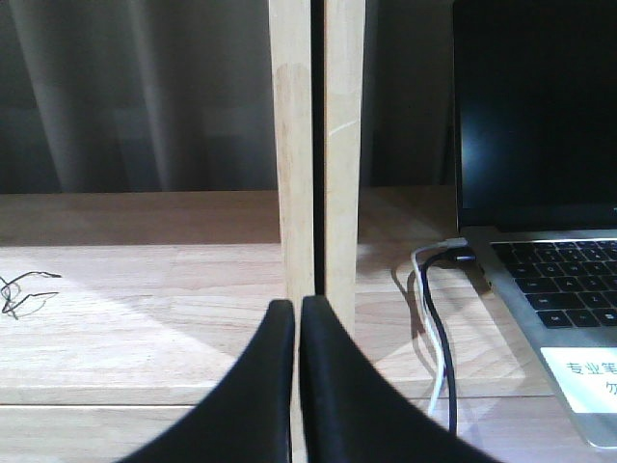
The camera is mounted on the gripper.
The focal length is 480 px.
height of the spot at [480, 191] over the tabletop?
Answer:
47 millimetres.
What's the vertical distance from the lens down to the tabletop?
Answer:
236 millimetres.
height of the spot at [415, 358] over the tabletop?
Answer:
0 millimetres.
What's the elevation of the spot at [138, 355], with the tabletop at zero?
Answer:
0 millimetres.
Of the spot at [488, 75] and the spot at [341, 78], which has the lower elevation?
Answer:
The spot at [488, 75].
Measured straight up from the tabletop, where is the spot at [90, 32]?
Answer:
181 millimetres.
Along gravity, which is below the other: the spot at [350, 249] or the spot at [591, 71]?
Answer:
The spot at [350, 249].
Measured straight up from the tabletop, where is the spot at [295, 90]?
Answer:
189 millimetres.
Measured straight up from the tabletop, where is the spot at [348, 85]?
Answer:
189 millimetres.
